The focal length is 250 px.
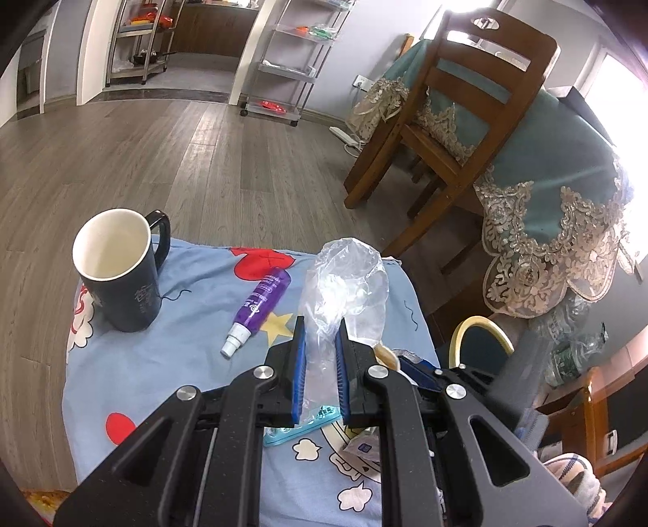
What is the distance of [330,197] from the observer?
0.961 meters

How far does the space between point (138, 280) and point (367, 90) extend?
172.4 cm

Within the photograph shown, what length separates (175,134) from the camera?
0.852 m

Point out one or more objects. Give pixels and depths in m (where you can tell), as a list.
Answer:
- teal lace-edged tablecloth (559, 203)
- dark mug (118, 268): 0.201 m
- clear plastic bag (344, 284)
- wooden chair (458, 122): 0.514 m

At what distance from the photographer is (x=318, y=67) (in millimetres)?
1064

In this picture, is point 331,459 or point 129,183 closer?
point 331,459

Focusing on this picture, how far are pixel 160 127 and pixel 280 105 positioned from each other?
0.736 m

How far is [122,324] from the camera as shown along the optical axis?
7.64 inches

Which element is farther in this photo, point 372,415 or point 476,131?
point 476,131

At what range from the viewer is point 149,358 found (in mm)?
206

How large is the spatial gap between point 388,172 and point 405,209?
0.357 m

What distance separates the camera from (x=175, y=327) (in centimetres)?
24.1

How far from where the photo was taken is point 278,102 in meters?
1.269

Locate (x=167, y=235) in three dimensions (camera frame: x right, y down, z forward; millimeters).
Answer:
(-172, -34, 241)

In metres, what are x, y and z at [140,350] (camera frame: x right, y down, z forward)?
(-0.196, 0.091, 0.206)

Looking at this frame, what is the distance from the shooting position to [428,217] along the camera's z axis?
631 millimetres

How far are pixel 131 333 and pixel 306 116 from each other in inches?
63.41

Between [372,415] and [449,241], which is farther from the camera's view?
[449,241]
